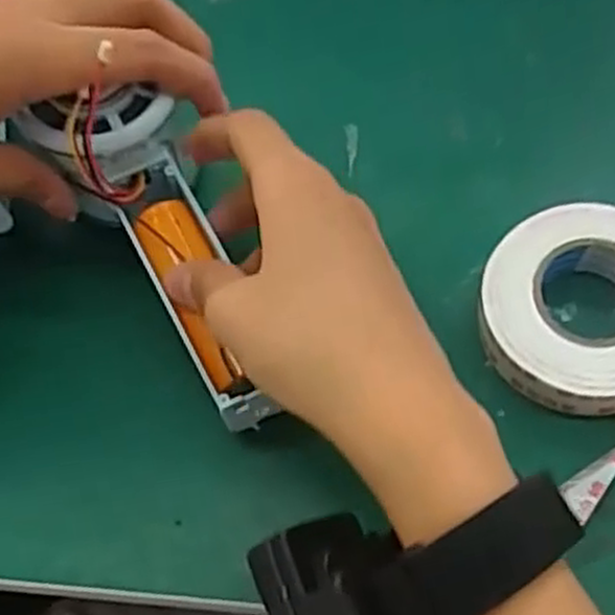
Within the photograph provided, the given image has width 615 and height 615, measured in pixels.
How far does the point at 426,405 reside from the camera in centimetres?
21.7

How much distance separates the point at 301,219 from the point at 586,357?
11.3cm

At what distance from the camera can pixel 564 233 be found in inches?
12.09

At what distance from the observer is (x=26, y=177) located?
0.298m

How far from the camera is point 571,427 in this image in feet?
0.963

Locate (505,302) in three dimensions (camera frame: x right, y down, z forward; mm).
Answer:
(71, -1, 296)

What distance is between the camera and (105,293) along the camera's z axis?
336 millimetres

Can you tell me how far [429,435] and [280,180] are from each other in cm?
9.1

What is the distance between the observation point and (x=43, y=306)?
13.25 inches

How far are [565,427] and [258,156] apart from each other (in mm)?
142

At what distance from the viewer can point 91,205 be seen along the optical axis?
13.29 inches

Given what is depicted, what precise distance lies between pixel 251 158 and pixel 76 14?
0.247ft

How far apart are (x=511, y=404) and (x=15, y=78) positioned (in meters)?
0.192

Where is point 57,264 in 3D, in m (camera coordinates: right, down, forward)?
(-0.096, -0.015, 0.341)

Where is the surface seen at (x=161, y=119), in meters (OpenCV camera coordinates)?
(-0.049, -0.062, 0.304)

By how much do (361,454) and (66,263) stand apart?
0.172m

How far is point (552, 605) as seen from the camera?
202 mm

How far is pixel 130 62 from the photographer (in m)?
0.288
